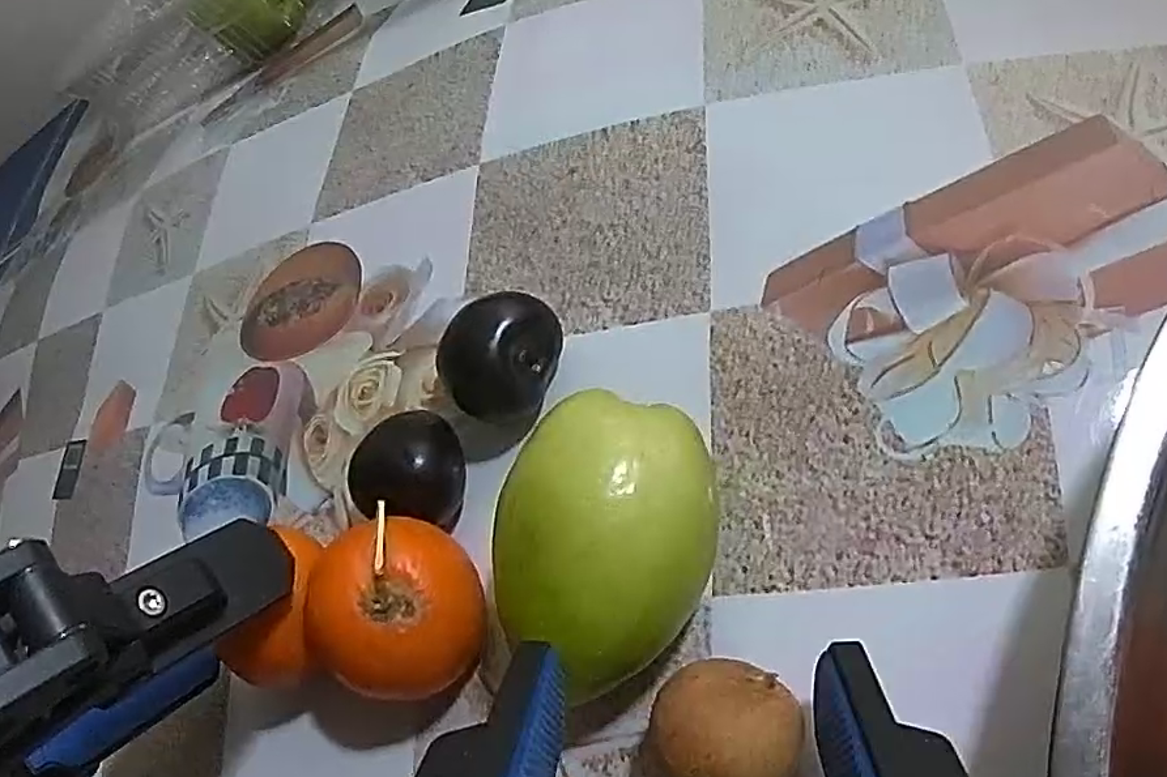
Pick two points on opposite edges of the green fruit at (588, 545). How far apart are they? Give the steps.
Physical span ≈ 3.7 cm
Edges: (494, 523), (710, 574)
Span in the image = √((710 - 494)² + (574 - 523)²) = 222 px
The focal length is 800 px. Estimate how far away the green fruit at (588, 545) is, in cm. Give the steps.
Depth = focal length × physical span / span in the image = 800 × 3.7 / 222 = 13.3 cm
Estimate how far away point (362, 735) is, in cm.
16.2
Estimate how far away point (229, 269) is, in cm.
24.1
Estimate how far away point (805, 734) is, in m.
0.13
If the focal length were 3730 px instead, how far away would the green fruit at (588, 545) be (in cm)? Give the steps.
Depth = focal length × physical span / span in the image = 3730 × 3.7 / 222 = 62.2 cm
